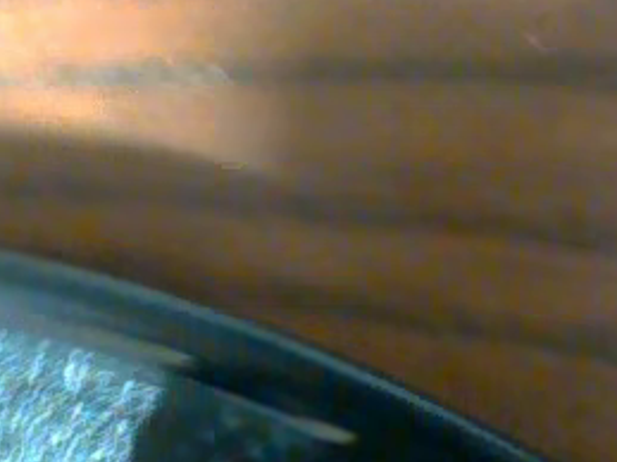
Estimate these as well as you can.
Guess how far the point at [413, 360] is from the lens. A rough figure will do. Spell it out. Answer: ten centimetres
Depth estimate for the point at [101, 155], please. A rough figure will do. Spell it out. Answer: ten centimetres
What's the range from the camera to the point at [472, 172]? A rough figure will do. Spell it out. Answer: nine centimetres
